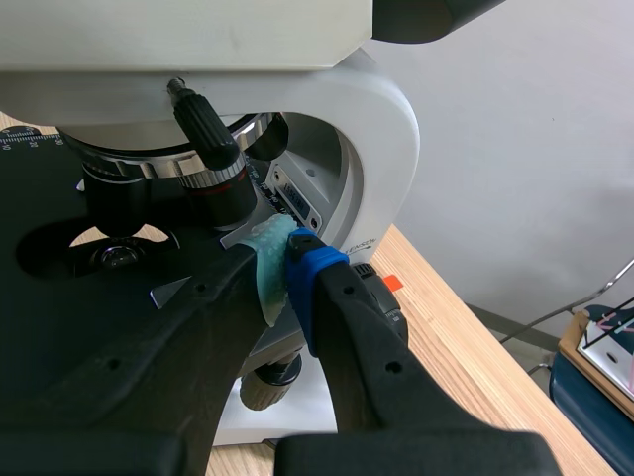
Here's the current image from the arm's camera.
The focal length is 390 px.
> Guess how far the spot at pixel (68,303) is from the lens. I need it in mm. Use a full sentence.
From where the picture was taken, the spot at pixel (68,303) is about 133 millimeters away.
> Which is closer to where the photo was taken from, the spot at pixel (63,113) or the spot at pixel (563,322)? Use a full sentence.
From the camera's viewpoint, the closer of the spot at pixel (63,113) and the spot at pixel (563,322) is the spot at pixel (63,113).
> How much distance separates the camera from the spot at pixel (541,211)? I need it in mm. Use a full sentence.
The spot at pixel (541,211) appears at a camera distance of 1182 millimeters.
> Between the spot at pixel (63,113) and the spot at pixel (541,211), how far is it? I need it in mm. Use a full sentence.
The vector from the spot at pixel (541,211) to the spot at pixel (63,113) has a length of 1313 millimeters.
> Estimate the camera's range to the spot at pixel (548,374). I need it in mm. Use a full sentence.
The scene depth at the spot at pixel (548,374) is 1039 millimeters.
